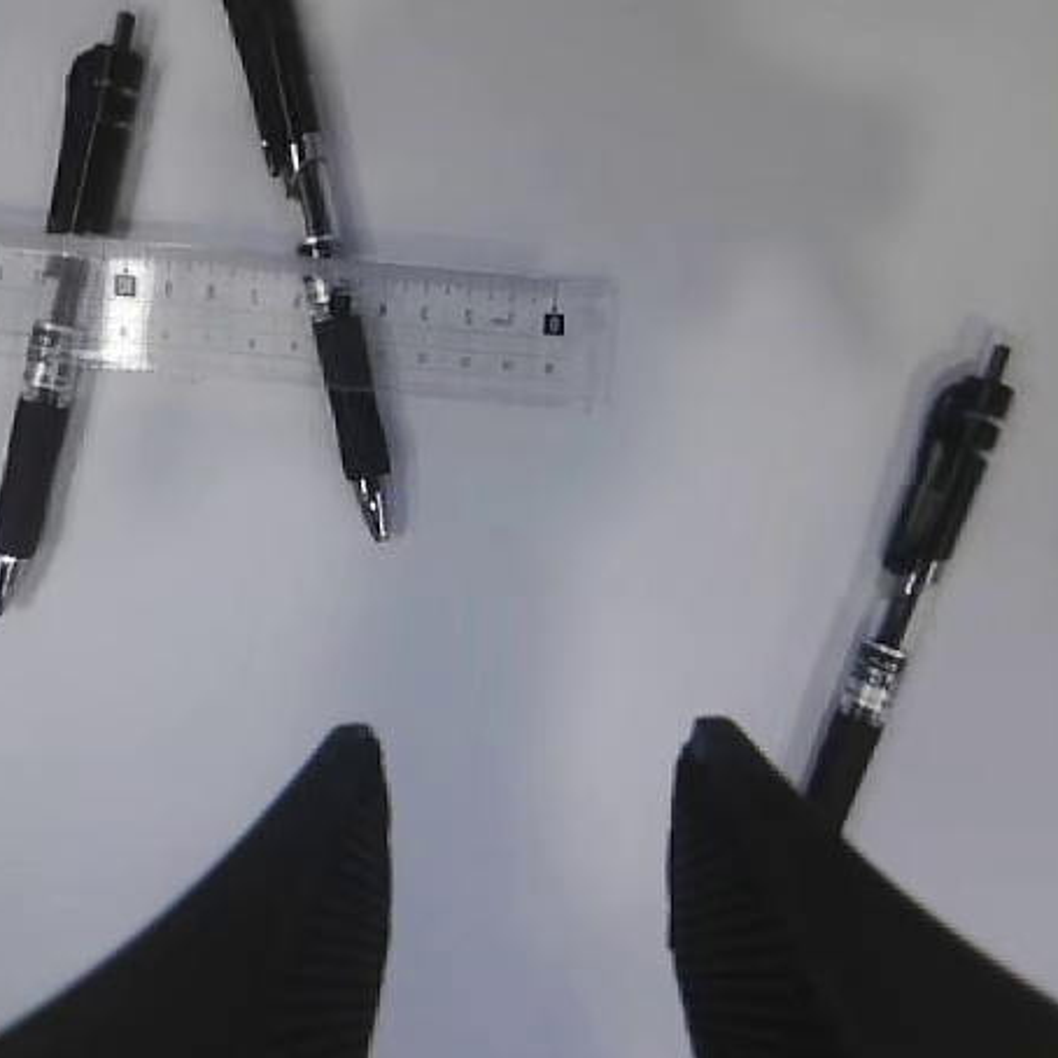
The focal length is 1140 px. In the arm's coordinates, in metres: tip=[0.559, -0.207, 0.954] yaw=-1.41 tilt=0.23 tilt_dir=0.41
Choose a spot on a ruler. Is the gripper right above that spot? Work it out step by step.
Ruler: at (250, 311)
Where the gripper would land: (546, 487)
Gap right in the picture ≈ -0.070 m
Gap up in the picture ≈ 0.043 m
Picture right, in the arm's axes = (cos(yaw), sin(yaw)) = (cos(-1.41), sin(-1.41)) = (0.160, -0.987)
Picture up, in the arm's axes = (-sin(yaw), cos(yaw)) = (0.987, 0.160)
Move = gap right × picture right + gap up × picture up = -0.070 × (0.160, -0.987) + 0.043 × (0.987, 0.160) = (0.031, 0.076) m
Goal = tip + move = (0.559, -0.207) + (0.031, 0.076) = (0.590, -0.131) m
Length of the move = √(0.031² + 0.076²) = 0.082 m
Lined up (within 0.02 m)? 0.082 ≥ 0.02, so no
